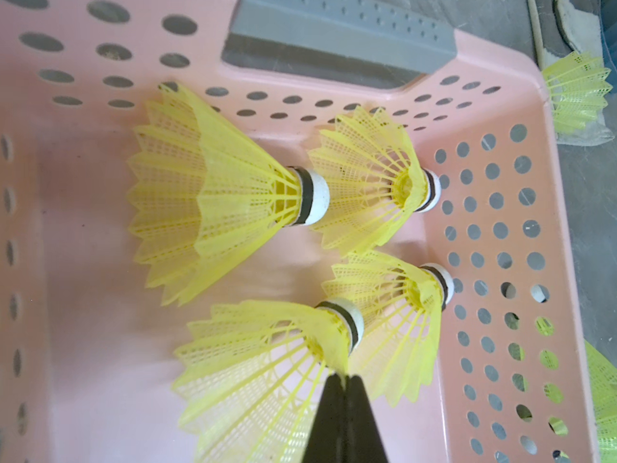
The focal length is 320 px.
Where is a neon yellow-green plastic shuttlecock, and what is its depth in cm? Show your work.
Pixel: (577, 75)
Opposite edges: (571, 52), (587, 122)
Size in the image = √((587 - 571)² + (122 - 52)²) = 72 px
True size ≈ 5.8 cm
Depth = focal length × true size / size in the image = 320 × 5.8 / 72 = 25.8 cm
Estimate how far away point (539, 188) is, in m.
0.153
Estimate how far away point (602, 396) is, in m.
0.239
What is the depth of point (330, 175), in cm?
16.5
